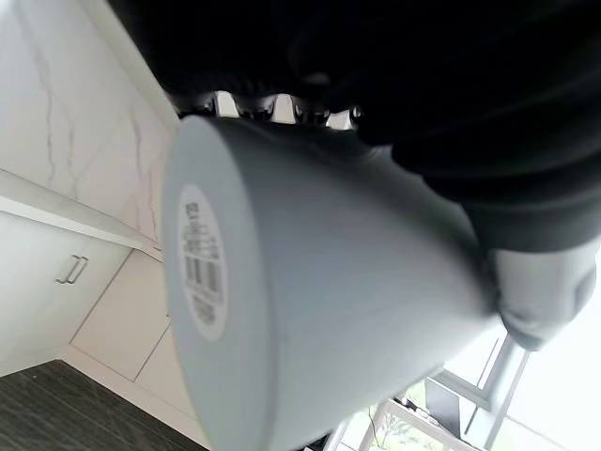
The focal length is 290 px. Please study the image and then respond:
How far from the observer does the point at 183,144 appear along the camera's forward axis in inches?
3.51

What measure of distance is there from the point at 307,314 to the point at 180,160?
2.56 inches

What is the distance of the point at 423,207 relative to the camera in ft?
0.261

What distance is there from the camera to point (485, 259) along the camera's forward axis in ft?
0.271

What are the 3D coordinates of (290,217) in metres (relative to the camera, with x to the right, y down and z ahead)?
(-0.004, -0.006, 0.065)

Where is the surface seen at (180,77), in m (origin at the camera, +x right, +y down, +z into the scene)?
(-0.032, -0.042, 0.074)

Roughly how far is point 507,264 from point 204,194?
0.083 meters

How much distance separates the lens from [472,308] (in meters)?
0.088

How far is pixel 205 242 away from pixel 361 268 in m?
0.045

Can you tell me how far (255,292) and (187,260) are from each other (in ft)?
0.147

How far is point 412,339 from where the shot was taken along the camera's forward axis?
3.11 inches

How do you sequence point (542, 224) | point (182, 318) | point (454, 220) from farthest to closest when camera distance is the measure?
point (182, 318) > point (454, 220) > point (542, 224)

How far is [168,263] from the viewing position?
0.117 meters

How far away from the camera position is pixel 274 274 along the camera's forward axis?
6.1 cm

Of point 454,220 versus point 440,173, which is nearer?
point 440,173

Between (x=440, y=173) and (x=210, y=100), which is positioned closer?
(x=440, y=173)

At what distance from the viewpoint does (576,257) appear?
6.5cm
